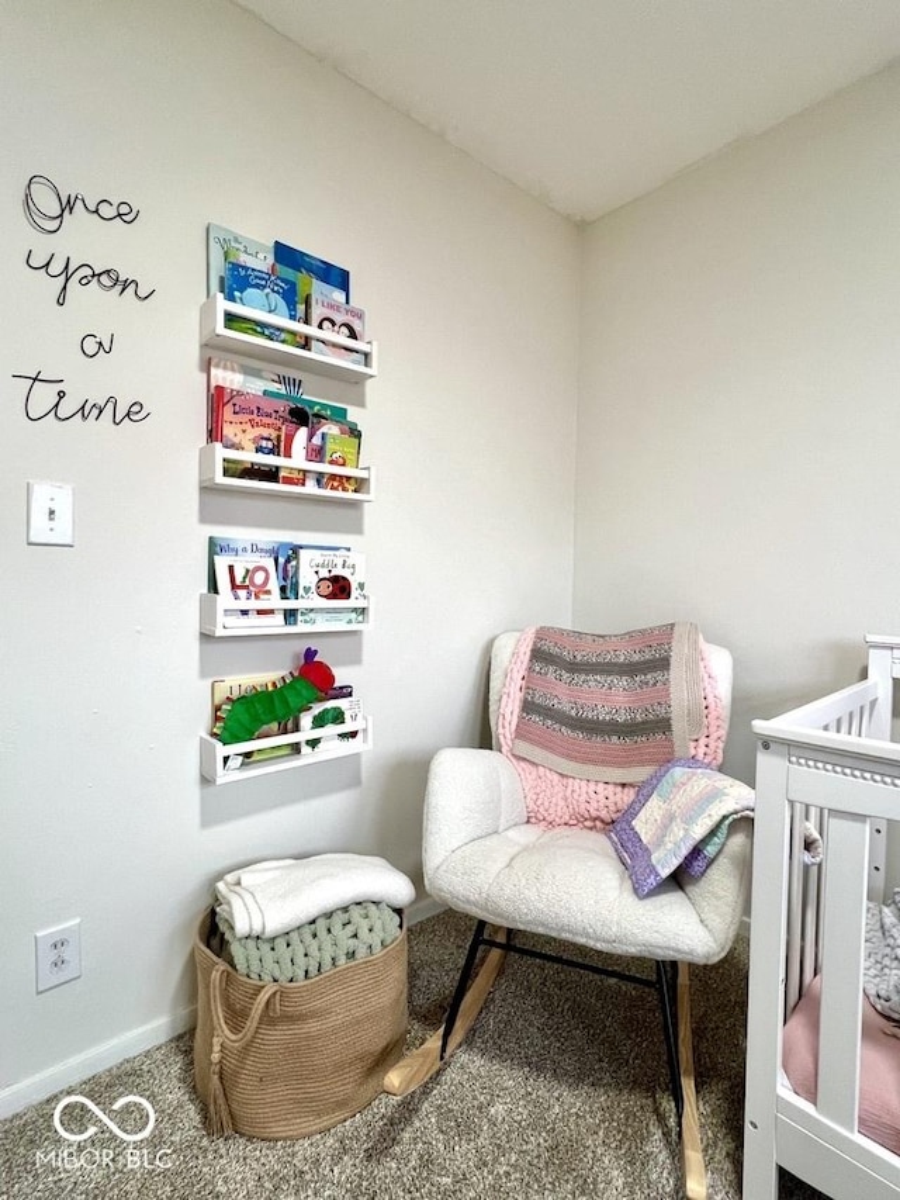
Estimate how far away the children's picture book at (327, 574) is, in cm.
154.8
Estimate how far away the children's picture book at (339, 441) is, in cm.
149.6
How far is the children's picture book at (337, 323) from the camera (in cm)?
152.6
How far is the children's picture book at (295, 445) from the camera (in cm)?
145.0
